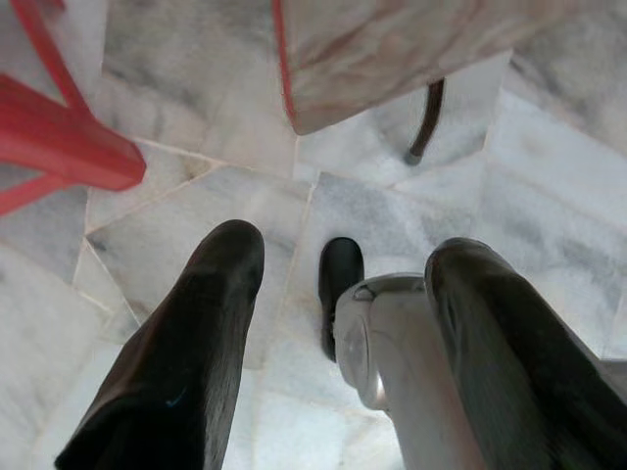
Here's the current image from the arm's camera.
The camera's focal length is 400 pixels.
Which of point (29, 387) and point (99, 126) is at the greater distance from the camera?
That would be point (29, 387).

closer one? point (133, 178) / point (379, 287)
Point (379, 287) sits closer.

Can you tell if point (210, 157) is closer to the camera than point (434, 53)? True or false?
False

How far is point (31, 256) from me, looking through this camera in mm?
Point (31, 256) sits about 628mm away.

